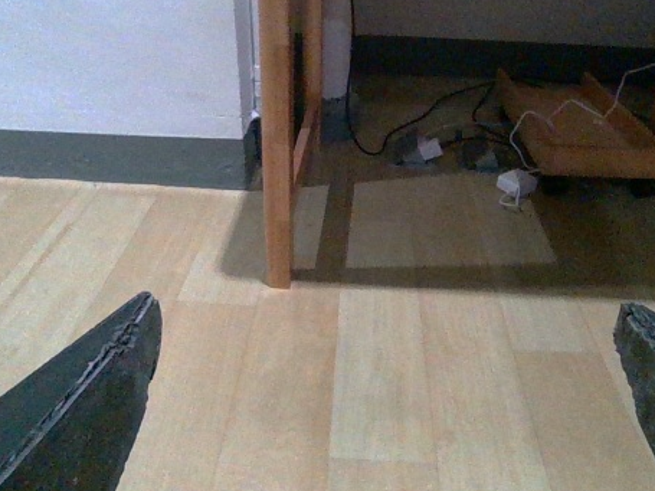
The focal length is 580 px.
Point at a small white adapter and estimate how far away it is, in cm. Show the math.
Location: (517, 182)
Opposite edges: (499, 174), (531, 191)
Apparent size = √((531 − 499)² + (191 − 174)²) = 36 px
Actual size ≈ 6.9 cm
Depth = focal length × actual size ÷ apparent size = 580 × 6.9 ÷ 36 = 111.2 cm
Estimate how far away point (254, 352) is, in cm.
77.1
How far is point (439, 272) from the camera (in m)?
0.926
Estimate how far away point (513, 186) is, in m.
1.120
